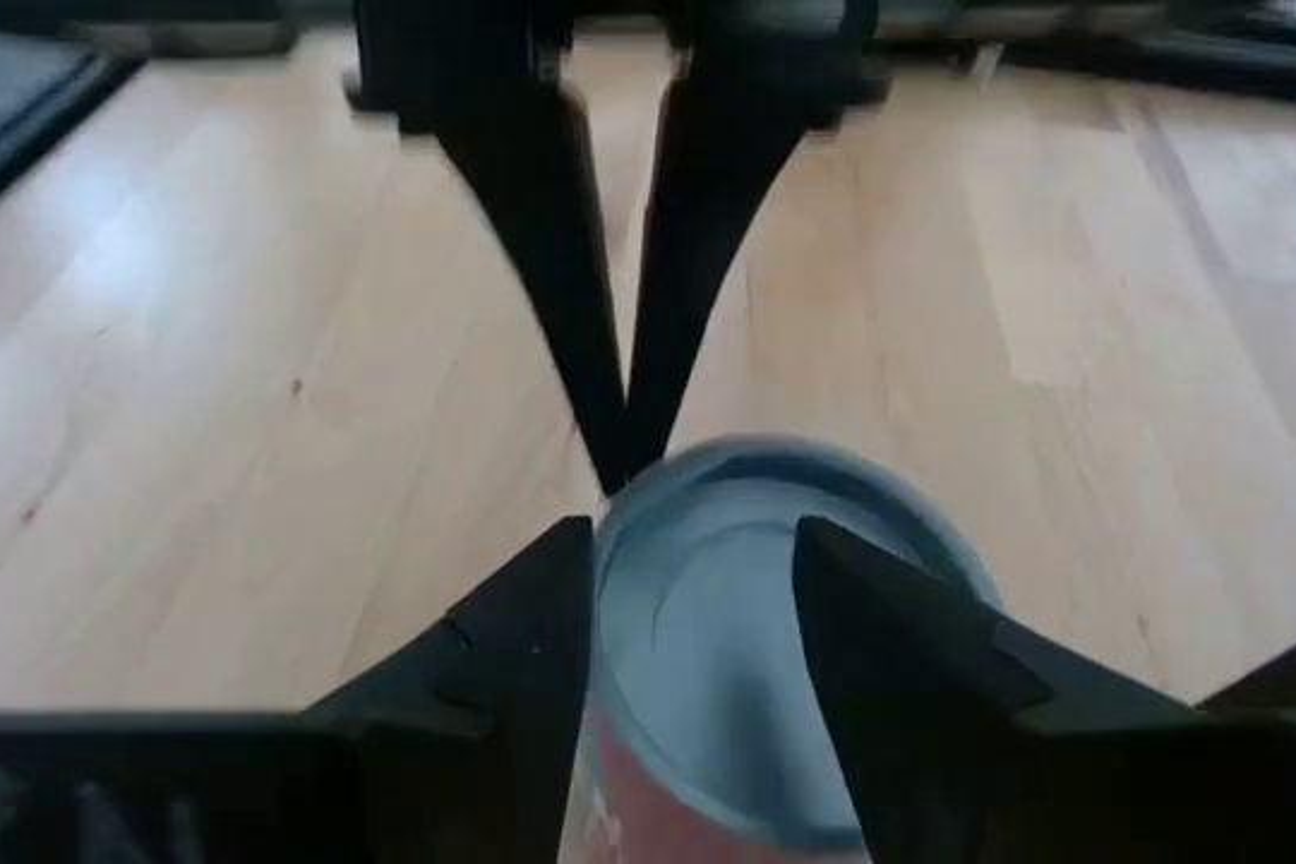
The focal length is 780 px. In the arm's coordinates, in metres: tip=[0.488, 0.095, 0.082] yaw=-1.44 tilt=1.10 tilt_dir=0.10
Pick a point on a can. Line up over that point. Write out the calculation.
Can: pixel (718, 790)
Where the gripper would land: (692, 609)
Offset right in the picture ≈ 0.003 m
Offset up in the picture ≈ -0.026 m
Picture right, in the arm's axes = (cos(yaw), sin(yaw)) = (cos(-1.44), sin(-1.44)) = (0.130, -0.991)
Picture up, in the arm's axes = (-sin(yaw), cos(yaw)) = (0.991, 0.130)
Move = offset right · picture right + offset up · picture up = 0.003 · (0.130, -0.991) + (-0.026) · (0.991, 0.130) = (-0.025, -0.006) m
Goal = tip + move = (0.488, 0.095) + (-0.025, -0.006) = (0.463, 0.089) m
Distance to move = √((-0.025)² + (-0.006)²) = 0.026 m
Lined up before moving (within 0.02 m)? 0.026 ≥ 0.02, so no
